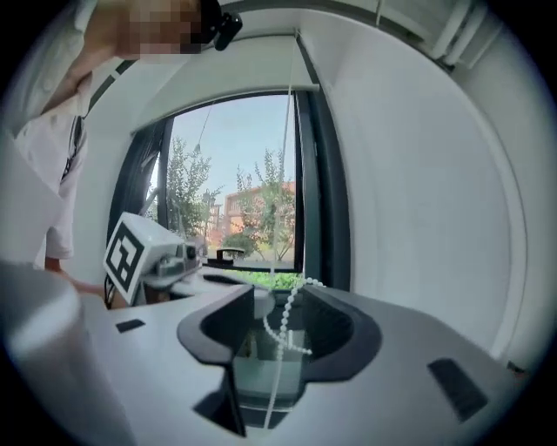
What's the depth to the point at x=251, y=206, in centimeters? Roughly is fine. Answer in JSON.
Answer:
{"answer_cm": 50}
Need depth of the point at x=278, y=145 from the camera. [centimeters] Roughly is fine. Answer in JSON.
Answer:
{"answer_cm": 47}
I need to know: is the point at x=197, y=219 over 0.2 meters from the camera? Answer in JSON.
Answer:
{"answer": true}
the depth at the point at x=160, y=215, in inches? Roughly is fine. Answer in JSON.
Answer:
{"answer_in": 21}
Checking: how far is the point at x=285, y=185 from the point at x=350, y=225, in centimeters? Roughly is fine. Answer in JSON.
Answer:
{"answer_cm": 30}
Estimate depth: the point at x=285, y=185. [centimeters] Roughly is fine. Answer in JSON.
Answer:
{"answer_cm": 48}
